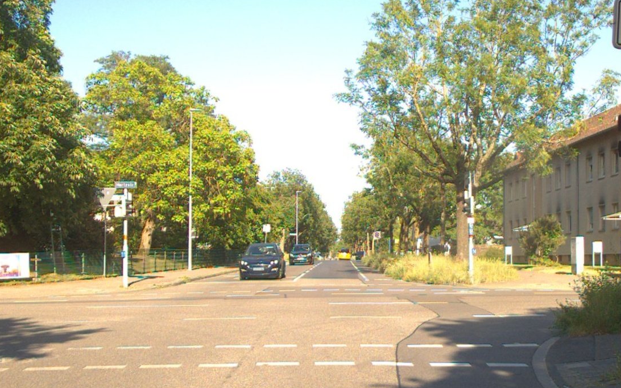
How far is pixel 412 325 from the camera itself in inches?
639

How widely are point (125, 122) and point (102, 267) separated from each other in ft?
44.1

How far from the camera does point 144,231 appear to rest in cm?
6786

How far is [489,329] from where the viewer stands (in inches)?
599

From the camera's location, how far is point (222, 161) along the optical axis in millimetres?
53403

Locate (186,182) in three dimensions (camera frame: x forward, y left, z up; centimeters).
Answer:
(5402, 719, 63)

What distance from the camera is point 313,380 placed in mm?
9840

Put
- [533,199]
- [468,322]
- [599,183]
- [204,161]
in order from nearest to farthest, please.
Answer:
[468,322]
[599,183]
[204,161]
[533,199]

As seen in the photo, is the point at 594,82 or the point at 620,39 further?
the point at 594,82

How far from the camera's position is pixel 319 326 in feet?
52.9

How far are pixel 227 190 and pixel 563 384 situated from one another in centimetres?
4866

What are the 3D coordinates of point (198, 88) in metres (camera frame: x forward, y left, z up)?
(57.11, 6.83, 6.15)

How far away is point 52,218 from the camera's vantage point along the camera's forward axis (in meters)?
34.2

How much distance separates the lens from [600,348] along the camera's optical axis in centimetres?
1199

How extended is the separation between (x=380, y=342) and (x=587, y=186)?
138ft

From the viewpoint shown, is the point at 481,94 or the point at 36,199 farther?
the point at 481,94

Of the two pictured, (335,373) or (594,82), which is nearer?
(335,373)

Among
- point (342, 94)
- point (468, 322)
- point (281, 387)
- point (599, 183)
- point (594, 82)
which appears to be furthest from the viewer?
point (599, 183)

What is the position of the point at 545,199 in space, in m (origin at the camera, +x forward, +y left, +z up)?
(60.93, -15.80, -0.34)

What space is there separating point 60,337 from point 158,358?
12.5 feet

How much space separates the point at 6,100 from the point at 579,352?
24.6 metres

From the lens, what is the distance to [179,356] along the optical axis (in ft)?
40.1

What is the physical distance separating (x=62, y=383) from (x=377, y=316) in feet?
31.0
